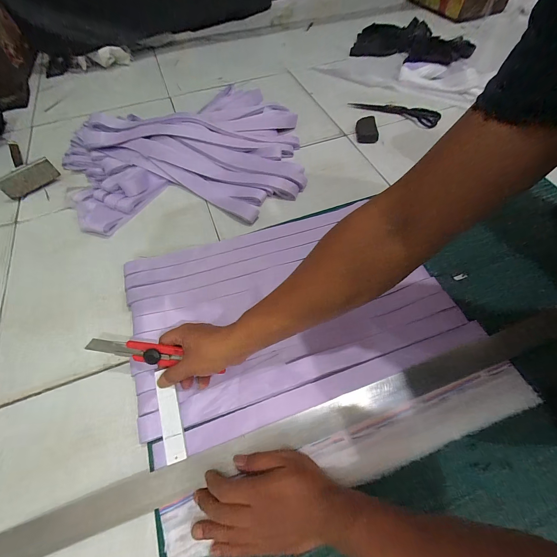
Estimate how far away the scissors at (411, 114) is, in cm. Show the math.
Opposite edges: (348, 103), (438, 122)
Physical size across the line of sight ≈ 25.4 cm
Size in the image = √((438 − 348)² + (122 − 103)²) = 92 px
Focal length ≈ 270 px
Depth = focal length × physical size ÷ size in the image = 270 × 25.4 ÷ 92 = 74.5 cm
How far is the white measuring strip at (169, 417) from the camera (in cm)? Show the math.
Opposite edges: (163, 370), (176, 462)
Physical size across the line of sight ≈ 12.5 cm
Size in the image = √((176 − 163)² + (462 − 370)²) = 93 px
Depth = focal length × physical size ÷ size in the image = 270 × 12.5 ÷ 93 = 36.3 cm
